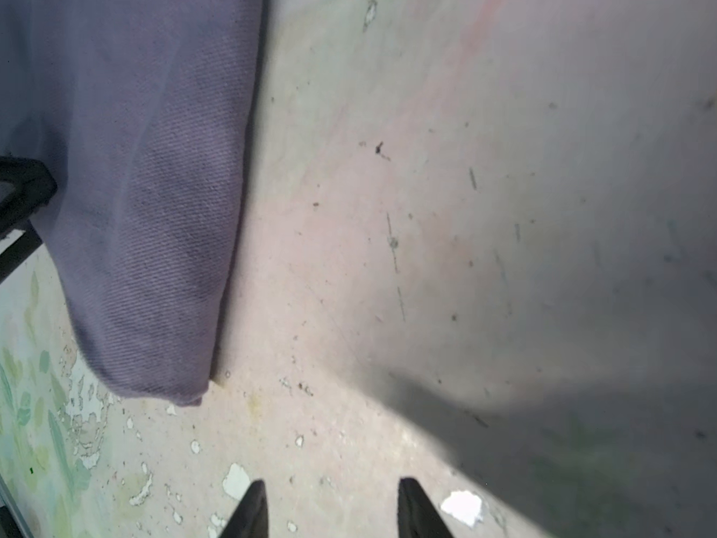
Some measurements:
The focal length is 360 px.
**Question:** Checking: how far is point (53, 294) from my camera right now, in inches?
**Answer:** 9.6 in.

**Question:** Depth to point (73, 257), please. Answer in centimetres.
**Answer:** 16.4 cm.

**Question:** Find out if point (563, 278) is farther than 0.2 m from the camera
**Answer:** No.

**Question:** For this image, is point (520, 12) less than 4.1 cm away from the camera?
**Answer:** No.

